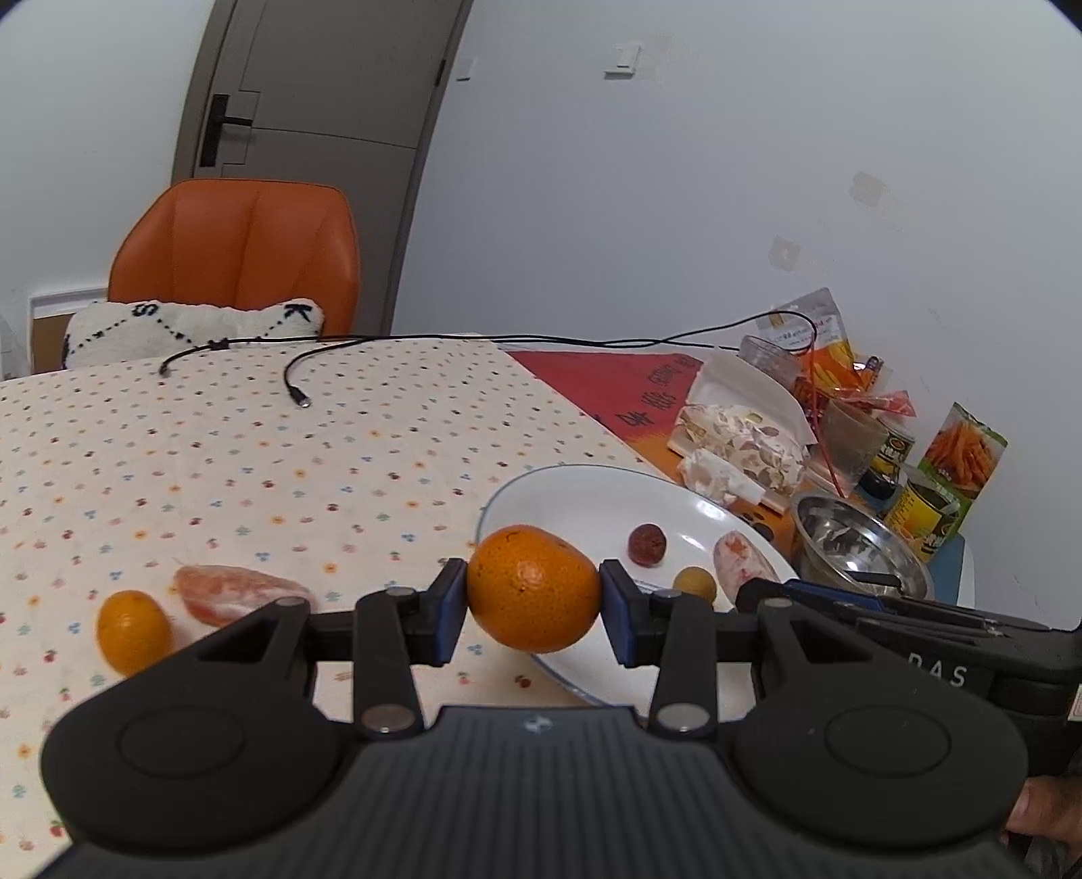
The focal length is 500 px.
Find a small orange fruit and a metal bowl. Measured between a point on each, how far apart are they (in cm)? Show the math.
Small orange fruit: at (531, 587), depth ~ 13.1 cm
Metal bowl: at (843, 541), depth ~ 37.5 cm
Difference across the image ~ 27.1 cm
Depth difference = 37.5 - 13.1 = 24.4 cm
Straight-line distance = sqrt(difference across the image**2 + depth difference**2) = sqrt(27.1**2 + 24.4**2) = 36.5 cm
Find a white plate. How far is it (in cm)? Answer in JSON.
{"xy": [592, 505], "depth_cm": 33.0}
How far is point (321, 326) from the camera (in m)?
0.740
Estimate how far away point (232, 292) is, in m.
0.746
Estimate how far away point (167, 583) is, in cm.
19.9
